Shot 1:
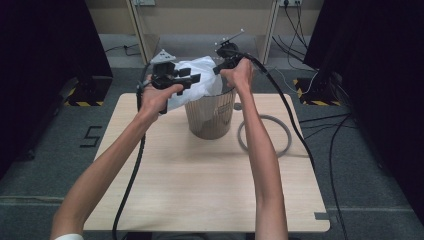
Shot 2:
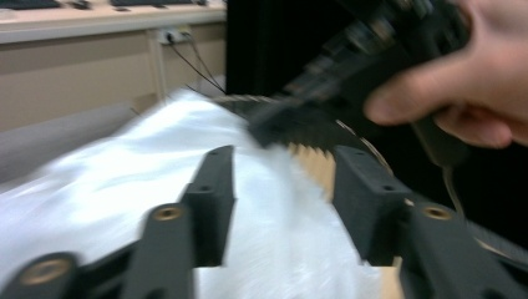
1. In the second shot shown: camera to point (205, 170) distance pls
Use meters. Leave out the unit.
0.10
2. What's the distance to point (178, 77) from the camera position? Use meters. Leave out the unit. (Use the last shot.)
1.56
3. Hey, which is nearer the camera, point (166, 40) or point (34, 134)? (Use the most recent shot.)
point (166, 40)
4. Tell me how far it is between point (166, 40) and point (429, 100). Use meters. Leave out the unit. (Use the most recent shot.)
1.49
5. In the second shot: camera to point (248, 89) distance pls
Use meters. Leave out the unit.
1.55
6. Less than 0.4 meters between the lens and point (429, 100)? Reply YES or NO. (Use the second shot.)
YES
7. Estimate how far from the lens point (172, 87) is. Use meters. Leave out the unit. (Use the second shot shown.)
1.57
